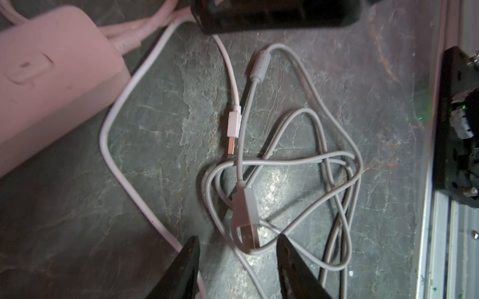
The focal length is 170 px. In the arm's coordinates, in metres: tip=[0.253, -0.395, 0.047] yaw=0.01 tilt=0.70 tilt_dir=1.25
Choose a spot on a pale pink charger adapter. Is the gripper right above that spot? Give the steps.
Pale pink charger adapter: pixel (65, 75)
Going straight down, the gripper lands at: (232, 236)
Error right in the picture ≈ -0.092 m
Error up in the picture ≈ 0.083 m
Picture right, in the arm's axes = (cos(yaw), sin(yaw)) = (cos(0.01), sin(0.01)) = (1.000, 0.010)
Picture up, in the arm's axes = (-sin(yaw), cos(yaw)) = (-0.010, 1.000)
Move = error right × picture right + error up × picture up = -0.092 × (1.000, 0.010) + 0.083 × (-0.010, 1.000) = (-0.093, 0.082) m
New position = tip + move = (0.253, -0.395) + (-0.093, 0.082) = (0.160, -0.313) m
Length of the move = √((-0.093)² + 0.082²) = 0.124 m
Lined up (within 0.02 m)? 0.124 ≥ 0.02, so no
